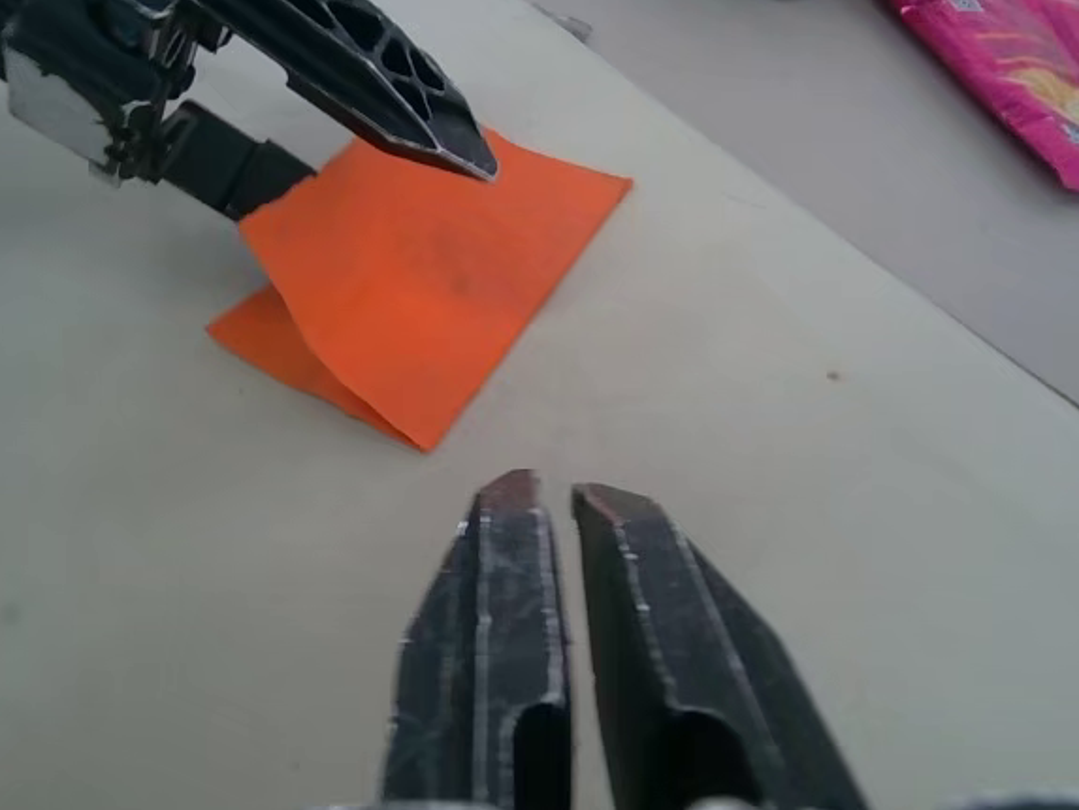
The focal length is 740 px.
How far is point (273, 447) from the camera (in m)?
0.18
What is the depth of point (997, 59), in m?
0.37
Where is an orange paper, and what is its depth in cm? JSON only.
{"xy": [407, 268], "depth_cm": 22.2}
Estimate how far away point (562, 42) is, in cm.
34.5
